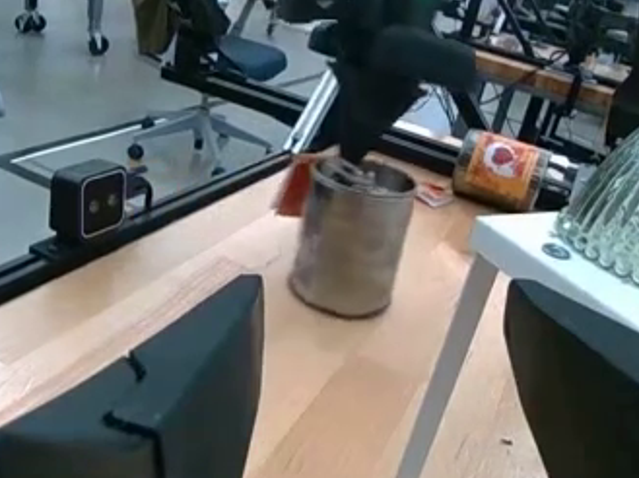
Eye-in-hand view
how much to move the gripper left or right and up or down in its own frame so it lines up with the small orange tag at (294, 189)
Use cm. Left 4.1 cm; down 10.4 cm.
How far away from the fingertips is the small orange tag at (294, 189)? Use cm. 37.0 cm.
